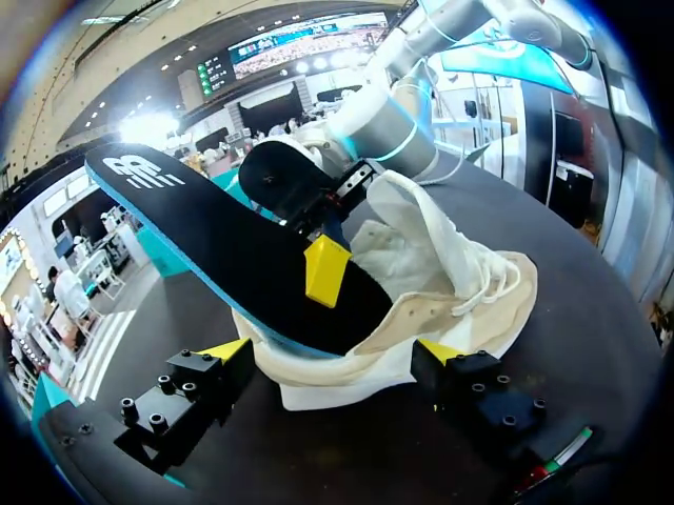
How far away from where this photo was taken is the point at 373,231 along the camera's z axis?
16.7 cm

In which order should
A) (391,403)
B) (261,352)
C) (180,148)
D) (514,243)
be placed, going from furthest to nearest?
(180,148) → (514,243) → (391,403) → (261,352)

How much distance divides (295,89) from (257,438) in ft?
23.052

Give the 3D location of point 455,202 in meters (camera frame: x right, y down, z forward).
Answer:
(0.252, -0.116, 0.407)

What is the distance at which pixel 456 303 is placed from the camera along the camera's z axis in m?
0.120

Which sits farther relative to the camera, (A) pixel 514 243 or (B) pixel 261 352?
(A) pixel 514 243

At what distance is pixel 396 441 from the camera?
0.421 ft

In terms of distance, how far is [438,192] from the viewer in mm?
462

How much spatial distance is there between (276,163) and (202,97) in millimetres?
7528

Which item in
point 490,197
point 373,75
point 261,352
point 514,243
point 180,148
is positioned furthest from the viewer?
point 180,148

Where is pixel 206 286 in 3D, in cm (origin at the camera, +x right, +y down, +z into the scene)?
(-24.2, 5.5, 37.1)

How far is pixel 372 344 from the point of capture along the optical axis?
121 millimetres

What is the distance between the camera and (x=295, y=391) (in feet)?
0.556

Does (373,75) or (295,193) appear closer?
(295,193)

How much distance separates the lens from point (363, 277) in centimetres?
15.8

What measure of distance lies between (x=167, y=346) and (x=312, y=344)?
31.1 cm

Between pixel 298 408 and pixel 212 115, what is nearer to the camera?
pixel 298 408

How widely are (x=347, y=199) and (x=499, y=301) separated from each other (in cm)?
15.3

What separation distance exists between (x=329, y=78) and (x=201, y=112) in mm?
3926

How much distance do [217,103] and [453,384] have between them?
7.507 meters

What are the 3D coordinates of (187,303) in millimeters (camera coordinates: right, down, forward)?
(-270, 84, 341)

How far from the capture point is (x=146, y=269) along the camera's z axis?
2.664m

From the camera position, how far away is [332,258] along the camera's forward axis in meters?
0.138
